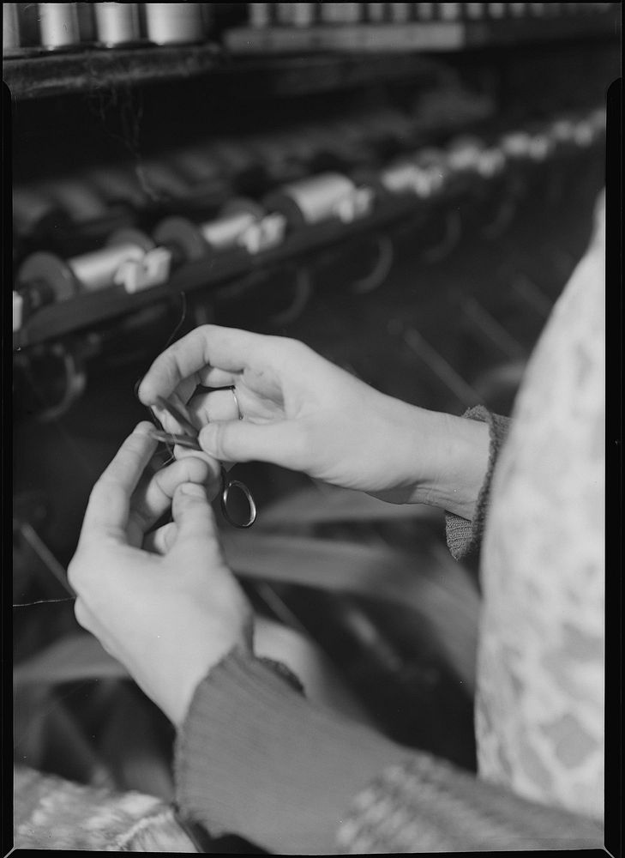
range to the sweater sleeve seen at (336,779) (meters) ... 1.062
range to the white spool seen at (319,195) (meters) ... 1.422
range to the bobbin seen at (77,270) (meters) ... 1.229
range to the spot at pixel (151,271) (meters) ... 1.248
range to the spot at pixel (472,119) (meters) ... 1.638
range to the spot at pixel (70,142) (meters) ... 1.268
